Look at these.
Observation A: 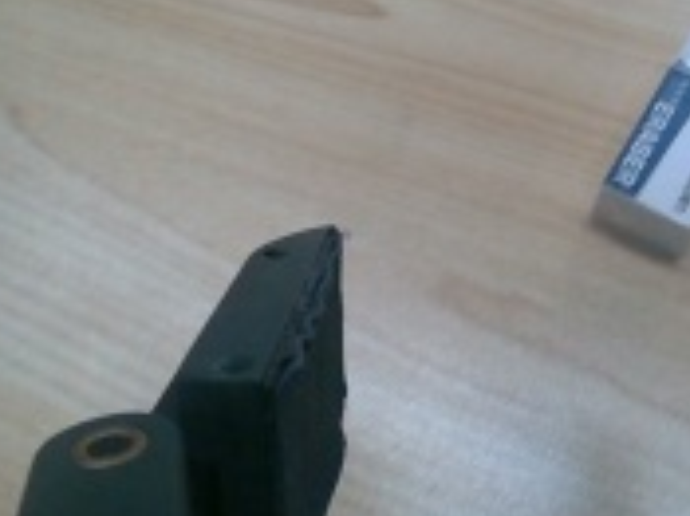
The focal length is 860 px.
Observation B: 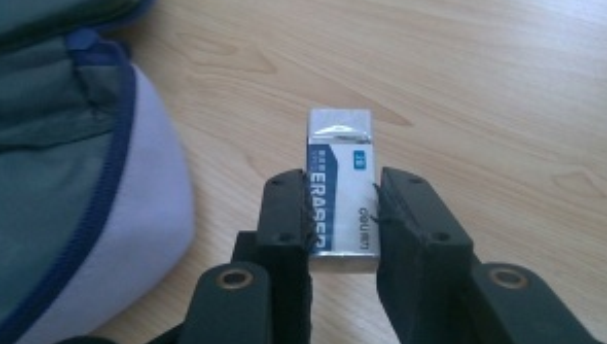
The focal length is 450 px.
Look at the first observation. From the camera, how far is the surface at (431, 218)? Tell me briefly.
15.5 cm from the camera.
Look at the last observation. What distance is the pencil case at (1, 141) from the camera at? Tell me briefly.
Around 19.6 cm.
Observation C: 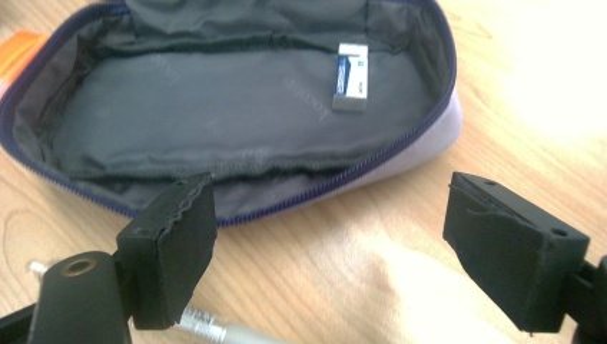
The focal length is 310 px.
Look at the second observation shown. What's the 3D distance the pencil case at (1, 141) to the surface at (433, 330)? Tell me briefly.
Looks like 20.0 cm.
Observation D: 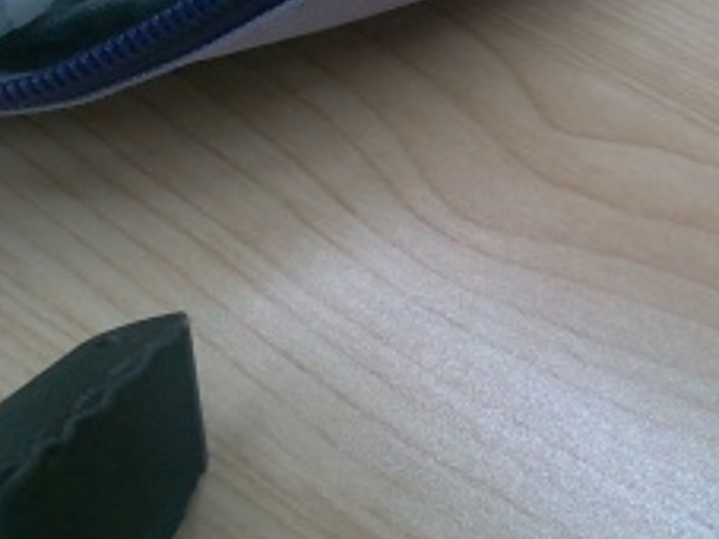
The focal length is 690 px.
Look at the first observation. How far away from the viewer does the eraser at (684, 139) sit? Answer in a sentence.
It's about 14.5 cm away.
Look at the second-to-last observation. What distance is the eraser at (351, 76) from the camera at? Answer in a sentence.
I'd estimate 17.0 cm.
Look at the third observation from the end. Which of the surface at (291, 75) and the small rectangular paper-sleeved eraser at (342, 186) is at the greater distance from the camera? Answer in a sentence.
I'd go with the surface at (291, 75).
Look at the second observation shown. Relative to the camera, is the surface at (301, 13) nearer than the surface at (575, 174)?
No.
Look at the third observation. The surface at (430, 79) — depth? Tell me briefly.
Looks like 17.4 cm.
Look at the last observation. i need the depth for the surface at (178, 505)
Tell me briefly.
Around 8.8 cm.
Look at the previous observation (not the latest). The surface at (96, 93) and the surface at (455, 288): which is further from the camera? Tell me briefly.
The surface at (96, 93), by depth.
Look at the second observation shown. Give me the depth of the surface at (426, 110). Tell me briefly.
Close to 20.8 cm.
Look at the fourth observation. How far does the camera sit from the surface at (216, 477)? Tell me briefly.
9.9 cm, roughly.
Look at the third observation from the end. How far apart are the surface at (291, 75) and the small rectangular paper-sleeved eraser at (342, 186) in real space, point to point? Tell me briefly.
Roughly 12.8 cm in a straight line.
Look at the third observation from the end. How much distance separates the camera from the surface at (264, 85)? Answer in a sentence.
I'd estimate 22.0 cm.
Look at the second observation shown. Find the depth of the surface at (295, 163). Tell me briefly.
Estimated at 19.5 cm.
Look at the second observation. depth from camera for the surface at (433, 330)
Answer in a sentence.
Its depth is about 7.6 cm.
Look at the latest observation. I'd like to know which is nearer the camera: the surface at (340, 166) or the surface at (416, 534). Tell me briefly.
The surface at (416, 534), it seems.
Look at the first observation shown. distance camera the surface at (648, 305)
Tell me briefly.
Roughly 14.3 cm from the viewpoint.
